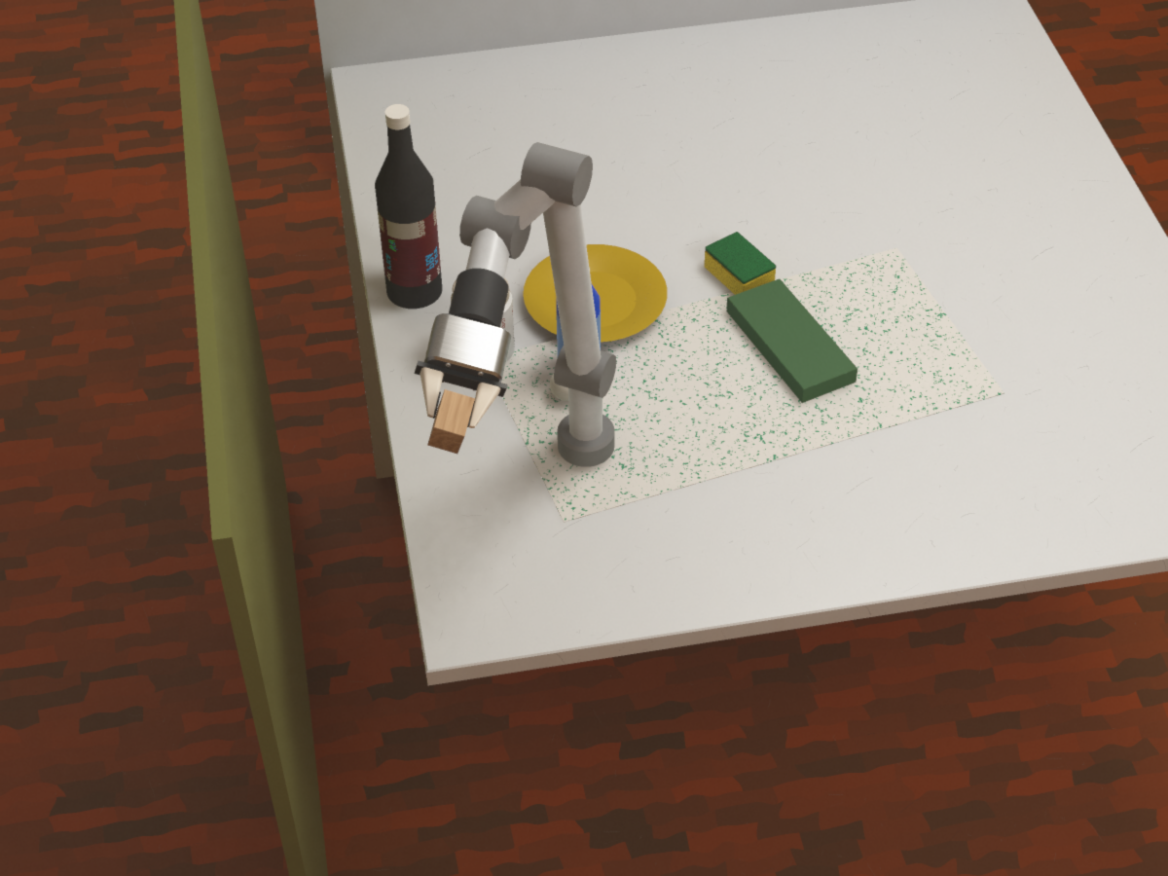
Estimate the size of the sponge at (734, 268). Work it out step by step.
True size ≈ 6.6 cm
Endpoints: (722, 282), (754, 247)
Size in the image = sqrt((754 - 722)^2 + (282 - 247)^2) = 47 px
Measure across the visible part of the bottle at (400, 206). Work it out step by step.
True size ≈ 7.5 cm
Endpoints: (376, 209), (435, 204)
Size in the image = sqrt((435 - 376)^2 + (209 - 204)^2) = 59 px
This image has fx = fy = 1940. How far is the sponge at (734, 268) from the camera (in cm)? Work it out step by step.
Distance from the camera = focal length * true size / size in the image = 1940 * 6.6 / 47 = 272.4 cm
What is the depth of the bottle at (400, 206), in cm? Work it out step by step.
Distance from the camera = focal length * true size / size in the image = 1940 * 7.5 / 59 = 246.6 cm
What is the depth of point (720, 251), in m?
2.627
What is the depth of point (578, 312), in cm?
220.2
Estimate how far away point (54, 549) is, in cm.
355.8
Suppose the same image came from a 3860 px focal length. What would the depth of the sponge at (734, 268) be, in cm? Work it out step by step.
Distance from the camera = focal length * true size / size in the image = 3860 * 6.6 / 47 = 542.0 cm
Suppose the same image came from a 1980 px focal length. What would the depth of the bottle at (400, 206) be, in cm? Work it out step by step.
Distance from the camera = focal length * true size / size in the image = 1980 * 7.5 / 59 = 251.7 cm
